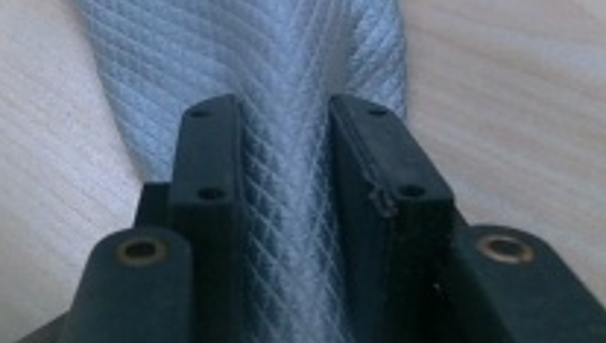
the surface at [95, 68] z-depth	130 mm
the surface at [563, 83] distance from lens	131 mm
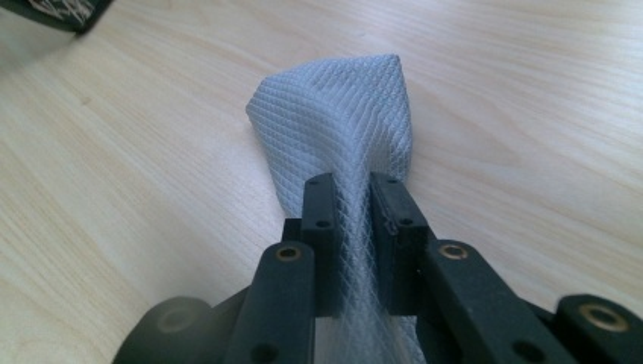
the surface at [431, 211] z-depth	127 mm
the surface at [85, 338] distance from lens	113 mm
